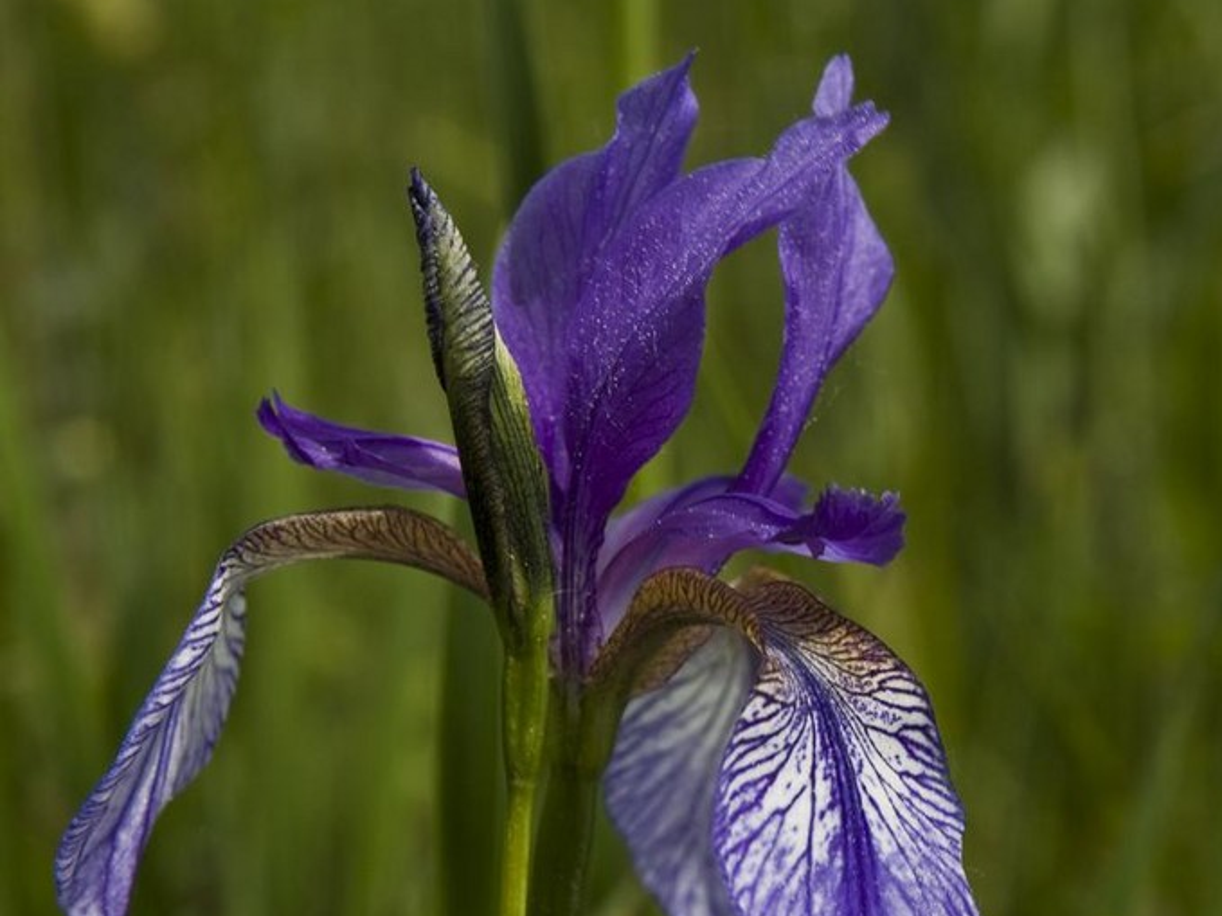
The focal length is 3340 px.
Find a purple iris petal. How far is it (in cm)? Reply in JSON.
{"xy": [646, 332], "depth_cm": 26.1}
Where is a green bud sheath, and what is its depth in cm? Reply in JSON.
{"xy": [488, 425], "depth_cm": 24.4}
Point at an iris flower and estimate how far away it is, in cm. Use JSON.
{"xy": [762, 663], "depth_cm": 25.9}
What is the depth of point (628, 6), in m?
0.33
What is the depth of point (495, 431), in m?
0.24
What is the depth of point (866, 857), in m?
0.24
